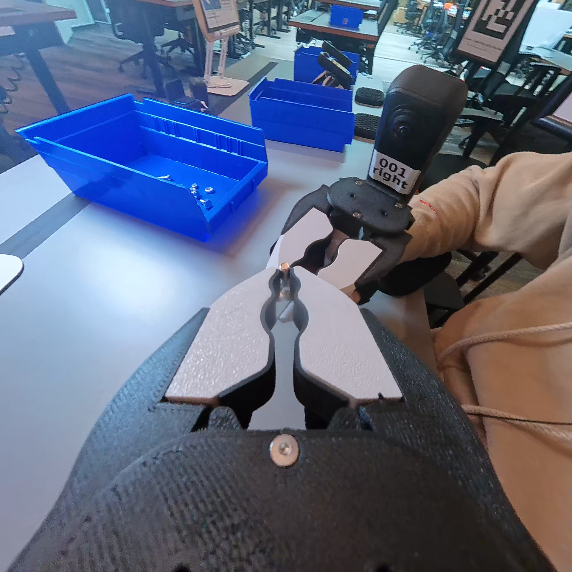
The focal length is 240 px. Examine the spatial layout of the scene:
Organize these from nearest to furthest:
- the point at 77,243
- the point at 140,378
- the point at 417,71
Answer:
the point at 140,378, the point at 417,71, the point at 77,243

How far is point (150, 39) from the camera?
2489 mm

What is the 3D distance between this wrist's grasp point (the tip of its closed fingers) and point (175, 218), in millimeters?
280

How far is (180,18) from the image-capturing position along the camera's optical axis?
2.271 metres

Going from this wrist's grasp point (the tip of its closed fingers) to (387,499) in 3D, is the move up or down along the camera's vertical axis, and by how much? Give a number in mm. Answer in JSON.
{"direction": "down", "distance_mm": 47}

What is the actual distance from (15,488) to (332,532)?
29.9 centimetres

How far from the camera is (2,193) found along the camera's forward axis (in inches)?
15.91

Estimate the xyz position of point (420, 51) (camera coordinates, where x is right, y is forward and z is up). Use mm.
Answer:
(2693, 4794, 4692)

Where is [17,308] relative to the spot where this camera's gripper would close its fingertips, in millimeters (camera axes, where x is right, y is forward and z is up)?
(-318, 140, -35)

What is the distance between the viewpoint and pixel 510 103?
232.1cm

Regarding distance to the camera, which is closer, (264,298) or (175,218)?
(264,298)

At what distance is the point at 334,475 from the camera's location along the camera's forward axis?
0.046 metres

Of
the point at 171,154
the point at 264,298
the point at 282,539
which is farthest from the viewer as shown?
the point at 171,154

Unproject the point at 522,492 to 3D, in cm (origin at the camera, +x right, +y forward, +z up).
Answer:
(18.4, 18.6, -16.0)

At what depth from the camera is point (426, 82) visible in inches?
5.42

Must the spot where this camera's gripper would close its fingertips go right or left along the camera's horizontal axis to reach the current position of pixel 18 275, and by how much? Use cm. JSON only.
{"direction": "left", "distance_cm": 34.5}

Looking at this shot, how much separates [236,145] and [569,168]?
0.457 meters

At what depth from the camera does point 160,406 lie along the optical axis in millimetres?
62

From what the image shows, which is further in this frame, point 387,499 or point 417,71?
point 417,71

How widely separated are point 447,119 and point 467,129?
12.906 ft

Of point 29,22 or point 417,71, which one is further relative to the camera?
point 29,22

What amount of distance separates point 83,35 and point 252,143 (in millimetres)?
6078

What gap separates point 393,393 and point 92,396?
0.292 metres

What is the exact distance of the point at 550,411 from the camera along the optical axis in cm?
19.8

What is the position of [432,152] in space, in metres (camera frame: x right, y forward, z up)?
(0.098, 0.161, 0.090)

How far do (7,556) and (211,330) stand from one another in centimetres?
26.3

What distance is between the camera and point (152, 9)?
2368mm
